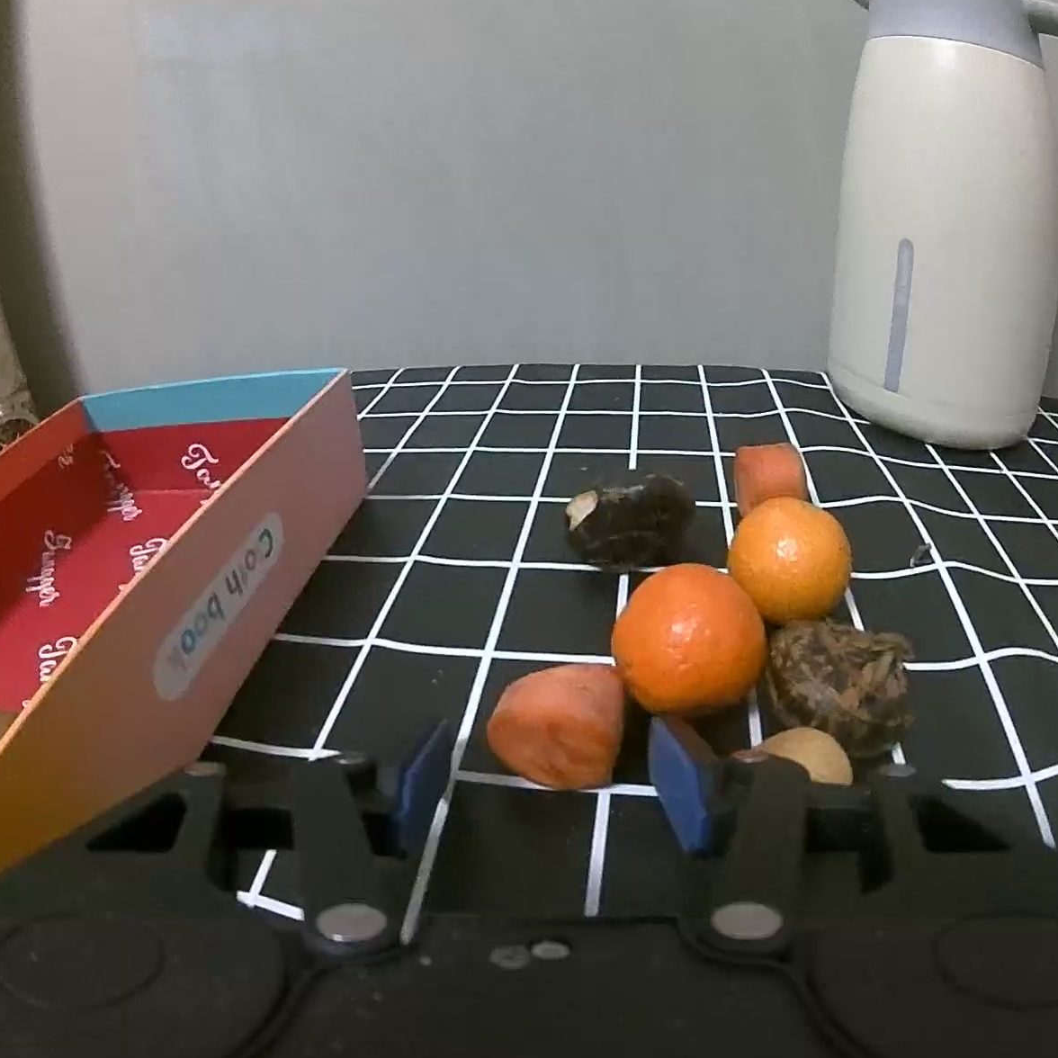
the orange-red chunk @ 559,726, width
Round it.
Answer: I'd estimate 3 centimetres.
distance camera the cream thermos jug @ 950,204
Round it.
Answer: It's roughly 23 centimetres from the lens.
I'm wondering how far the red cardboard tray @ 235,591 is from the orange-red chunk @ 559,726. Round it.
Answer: I get 11 centimetres.
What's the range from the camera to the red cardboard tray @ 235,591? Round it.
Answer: Estimated at 18 centimetres.
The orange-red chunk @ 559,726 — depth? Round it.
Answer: 14 centimetres from the camera.
